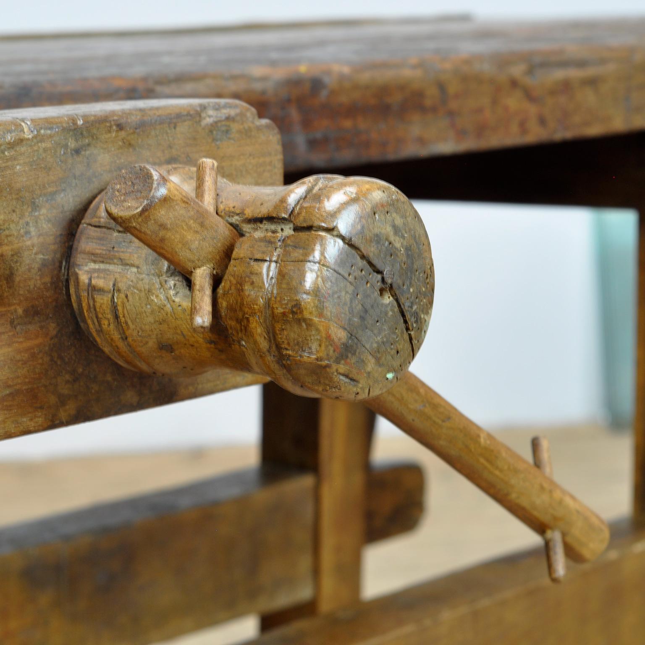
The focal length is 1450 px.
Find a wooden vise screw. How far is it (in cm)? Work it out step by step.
Position in the image: (294, 307)
Edges: (97, 198), (607, 531)
Apparent size = √((607 − 97)² + (531 − 198)²) = 609 px
True size ≈ 25.0 cm
Distance = focal length × true size / apparent size = 1450 × 25.0 / 609 = 59.5 cm
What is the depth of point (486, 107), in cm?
81.6
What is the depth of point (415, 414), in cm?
67.1
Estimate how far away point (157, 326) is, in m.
0.610
